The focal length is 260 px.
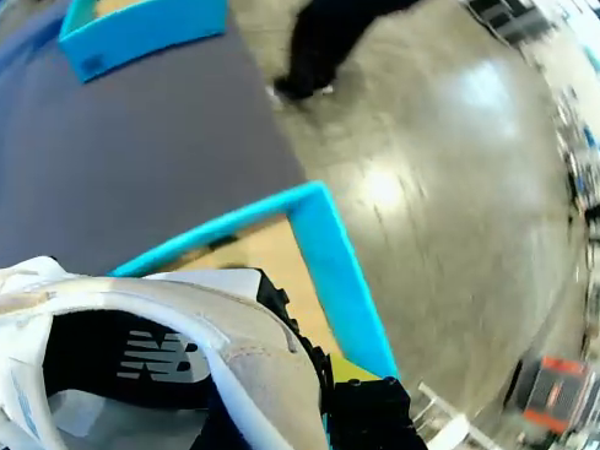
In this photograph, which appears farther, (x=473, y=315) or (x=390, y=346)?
(x=473, y=315)

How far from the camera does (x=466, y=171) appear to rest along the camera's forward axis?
1765 mm

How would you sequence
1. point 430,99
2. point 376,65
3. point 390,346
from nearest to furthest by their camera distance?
point 390,346 < point 376,65 < point 430,99

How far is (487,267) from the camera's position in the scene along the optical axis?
1.758m

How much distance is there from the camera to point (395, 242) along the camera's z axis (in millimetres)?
1432

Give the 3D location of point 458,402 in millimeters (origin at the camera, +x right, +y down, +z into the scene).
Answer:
(1394, 1509, 1539)

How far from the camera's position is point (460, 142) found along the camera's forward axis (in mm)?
1784

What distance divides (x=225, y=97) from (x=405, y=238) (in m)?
1.336

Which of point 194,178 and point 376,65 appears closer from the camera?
point 194,178

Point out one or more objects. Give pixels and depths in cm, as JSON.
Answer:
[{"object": "shoebox wall", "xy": [336, 266], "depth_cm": 32.6}]

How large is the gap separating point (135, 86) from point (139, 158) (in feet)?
0.514

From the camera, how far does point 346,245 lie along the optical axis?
0.288 metres

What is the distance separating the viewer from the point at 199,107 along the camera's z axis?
389 millimetres

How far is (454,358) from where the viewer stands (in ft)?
5.049

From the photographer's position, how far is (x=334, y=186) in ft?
4.397

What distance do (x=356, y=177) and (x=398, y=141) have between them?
0.448m

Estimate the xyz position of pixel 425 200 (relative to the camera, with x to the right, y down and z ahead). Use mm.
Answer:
(813, -180, 1551)

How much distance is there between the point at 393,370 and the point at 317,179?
3.634 ft
